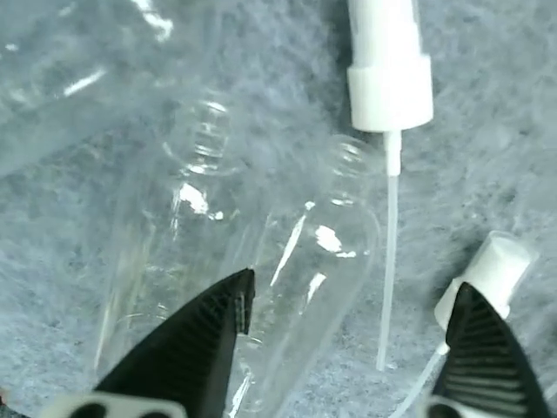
**Question:** I'd like the distance from the camera to the point at [269, 240].
**Answer:** 15.2 centimetres

**Question:** Work out how far the point at [178, 26] is from the camera's viewpoint.
**Answer:** 11.4 centimetres

**Question:** Let me know whether the point at [282, 233] is farther from the camera than 32 centimetres. Write 1 for yes and 0 for no.
**Answer:** 0

